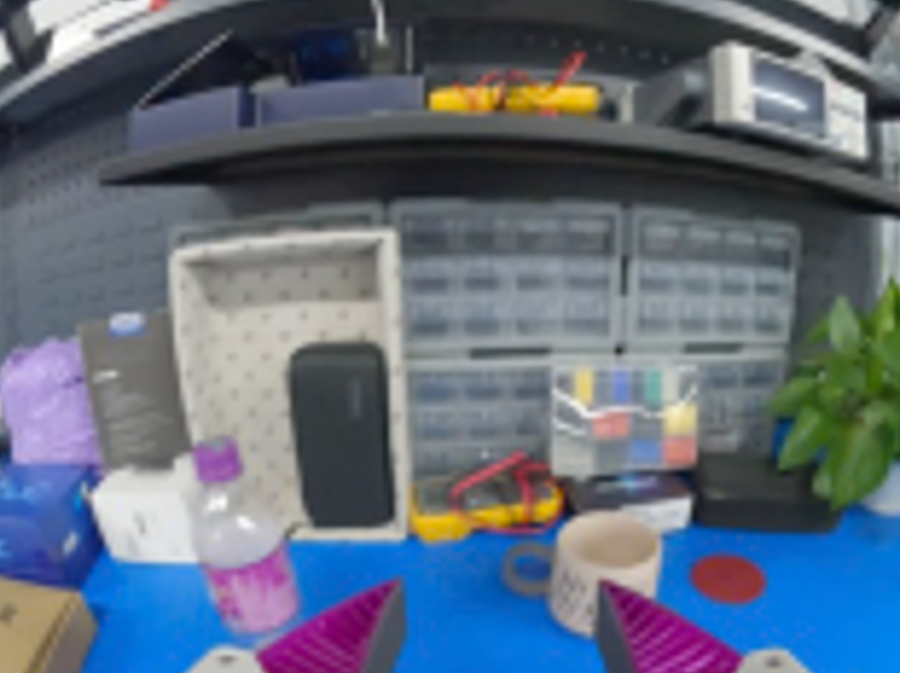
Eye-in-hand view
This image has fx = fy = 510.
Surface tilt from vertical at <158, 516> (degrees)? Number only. 2
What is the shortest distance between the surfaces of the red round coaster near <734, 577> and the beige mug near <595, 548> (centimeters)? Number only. 7.0
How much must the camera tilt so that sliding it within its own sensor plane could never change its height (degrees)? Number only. 78
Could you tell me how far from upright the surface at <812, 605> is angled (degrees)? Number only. 90
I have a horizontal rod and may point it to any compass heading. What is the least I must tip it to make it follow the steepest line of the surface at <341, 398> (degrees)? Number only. 88
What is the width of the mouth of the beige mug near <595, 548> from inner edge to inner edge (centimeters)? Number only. 8.7
